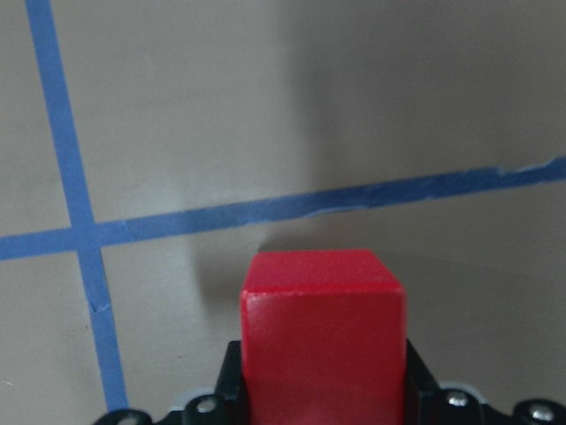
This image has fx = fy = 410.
Nearer to camera: the spot at pixel column 279, row 284, or the spot at pixel column 192, row 144? spot at pixel column 279, row 284
How far away from the viewer does the spot at pixel column 113, row 289 sit? (Unit: cm) A rough figure will do. Digits only. 18
For this image, determine the depth of the spot at pixel column 214, row 217. (Unit: cm) A rough figure will do. Digits only. 17
Taking 8 cm as the threshold, is the spot at pixel column 446, row 142 beyond it from the camera? True or false? true
distance camera the spot at pixel column 444, row 106
(Unit: cm) A rough figure will do. Digits only. 17
Where along the depth axis is the spot at pixel column 110, row 141, counting from the camera? (Unit: cm) A rough figure will do. Digits only. 17
